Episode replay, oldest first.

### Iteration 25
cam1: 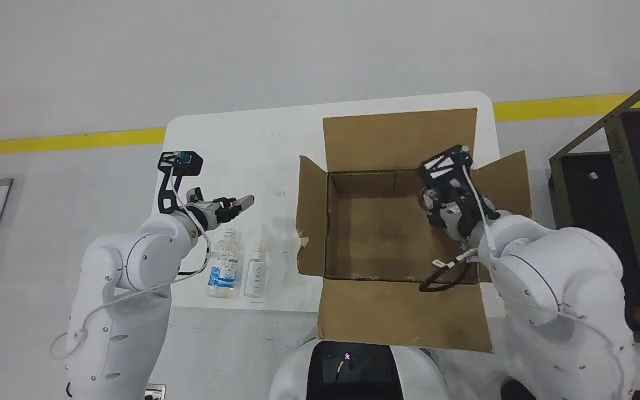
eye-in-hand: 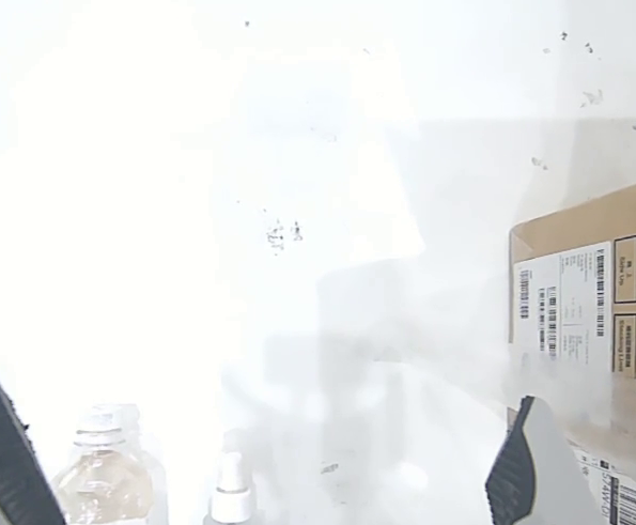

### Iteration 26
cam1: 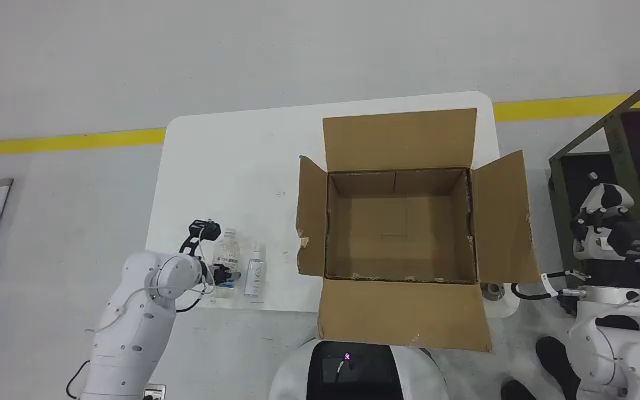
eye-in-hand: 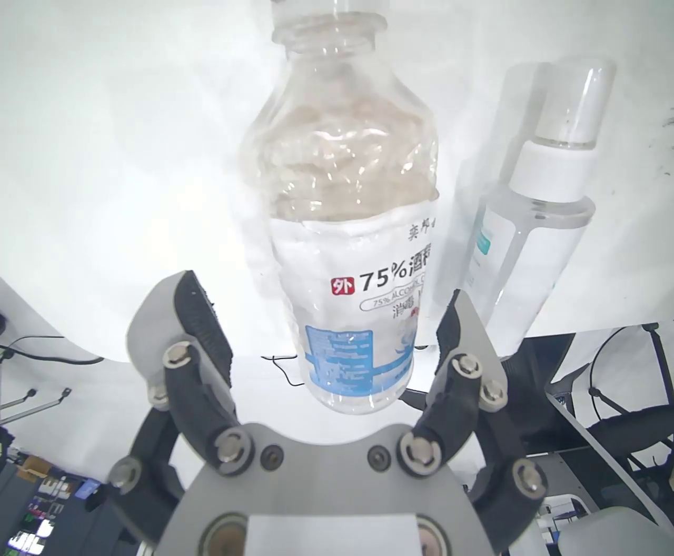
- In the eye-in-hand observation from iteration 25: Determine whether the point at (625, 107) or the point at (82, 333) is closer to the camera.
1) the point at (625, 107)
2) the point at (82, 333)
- 2)
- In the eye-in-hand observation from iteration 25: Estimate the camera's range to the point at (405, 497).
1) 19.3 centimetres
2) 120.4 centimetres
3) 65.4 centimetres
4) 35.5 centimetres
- 4)
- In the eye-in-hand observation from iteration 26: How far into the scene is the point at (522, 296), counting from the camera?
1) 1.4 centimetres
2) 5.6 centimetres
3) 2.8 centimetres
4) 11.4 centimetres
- 4)
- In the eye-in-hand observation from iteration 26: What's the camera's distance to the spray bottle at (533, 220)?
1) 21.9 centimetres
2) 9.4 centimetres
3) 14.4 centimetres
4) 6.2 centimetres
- 2)
